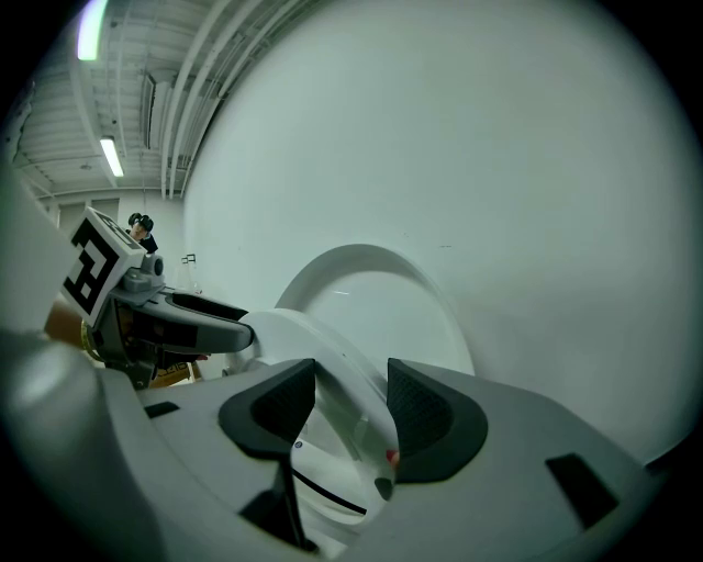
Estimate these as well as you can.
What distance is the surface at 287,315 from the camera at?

About 124 millimetres from the camera.

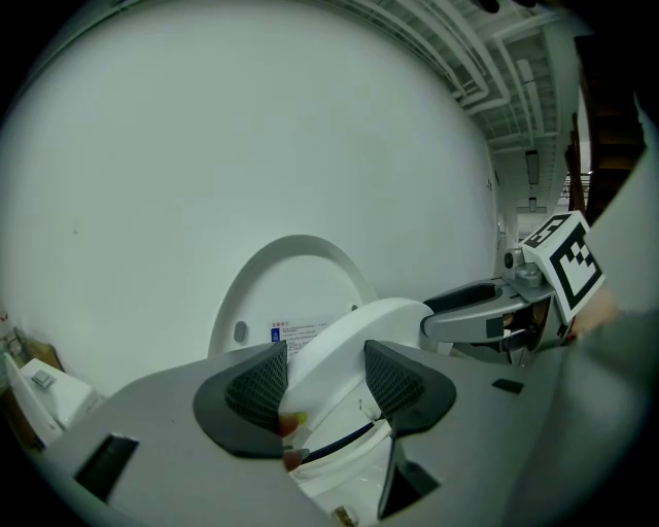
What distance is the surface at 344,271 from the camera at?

About 390 millimetres from the camera.

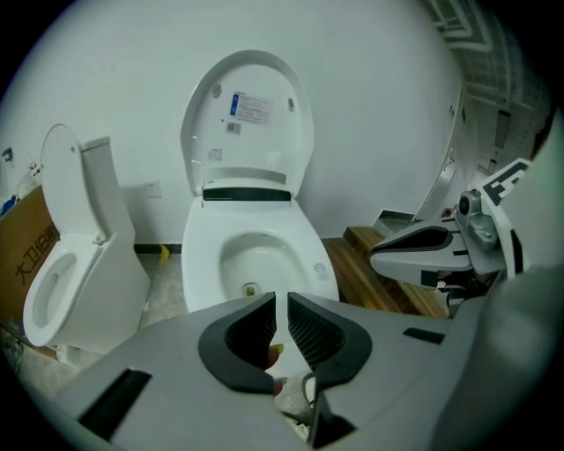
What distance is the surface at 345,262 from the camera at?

About 836 millimetres from the camera.

